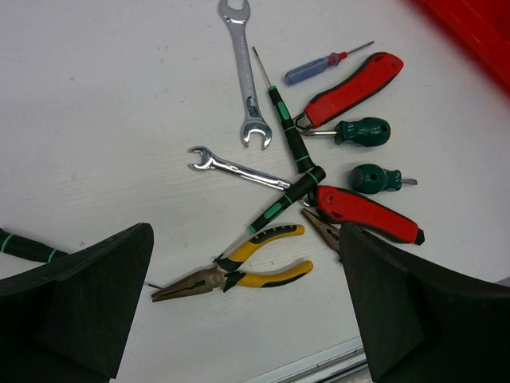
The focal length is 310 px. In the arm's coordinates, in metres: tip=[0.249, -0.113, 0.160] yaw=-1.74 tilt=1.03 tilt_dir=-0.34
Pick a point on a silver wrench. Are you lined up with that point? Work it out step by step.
Silver wrench: pixel (234, 17)
Where the gripper would land if lowered vertically: (206, 232)
Error right in the picture ≈ 0.025 m
Error up in the picture ≈ 0.229 m
Picture right, in the arm's axes = (cos(yaw), sin(yaw)) = (cos(-1.74), sin(-1.74)) = (-0.168, -0.986)
Picture up, in the arm's axes = (-sin(yaw), cos(yaw)) = (0.986, -0.168)
Move = error right × picture right + error up × picture up = 0.025 × (-0.168, -0.986) + 0.229 × (0.986, -0.168) = (0.222, -0.063) m
New position = tip + move = (0.249, -0.113) + (0.222, -0.063) = (0.471, -0.176) m
Length of the move = √(0.222² + (-0.063)²) = 0.231 m
Lined up (within 0.02 m)? 0.231 ≥ 0.02, so no
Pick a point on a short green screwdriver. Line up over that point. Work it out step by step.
Short green screwdriver: pixel (369, 179)
Where the gripper would land if lowered vertically: (206, 232)
Error right in the picture ≈ 0.166 m
Error up in the picture ≈ 0.056 m
Picture right, in the arm's axes = (cos(yaw), sin(yaw)) = (cos(-1.74), sin(-1.74)) = (-0.168, -0.986)
Picture up, in the arm's axes = (-sin(yaw), cos(yaw)) = (0.986, -0.168)
Move = error right × picture right + error up × picture up = 0.166 × (-0.168, -0.986) + 0.056 × (0.986, -0.168) = (0.027, -0.173) m
New position = tip + move = (0.249, -0.113) + (0.027, -0.173) = (0.276, -0.286) m
Length of the move = √(0.027² + (-0.173)²) = 0.175 m
Already lined up (within 0.02 m)? 0.175 ≥ 0.02, so no
